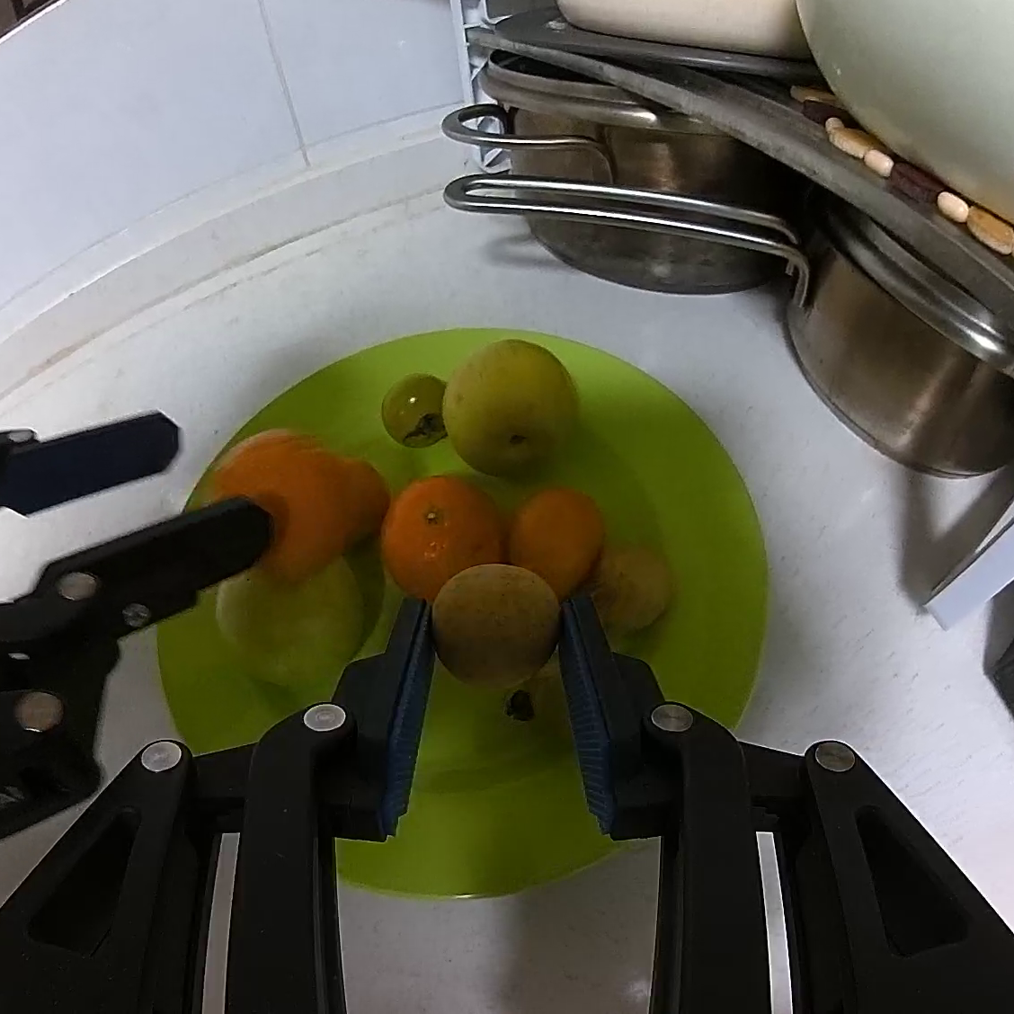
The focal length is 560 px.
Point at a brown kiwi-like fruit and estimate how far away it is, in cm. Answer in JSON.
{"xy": [495, 624], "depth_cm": 10.9}
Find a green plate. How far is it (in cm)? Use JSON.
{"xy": [696, 475], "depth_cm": 19.4}
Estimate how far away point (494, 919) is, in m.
0.126
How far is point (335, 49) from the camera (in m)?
0.286
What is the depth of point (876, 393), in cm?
19.5
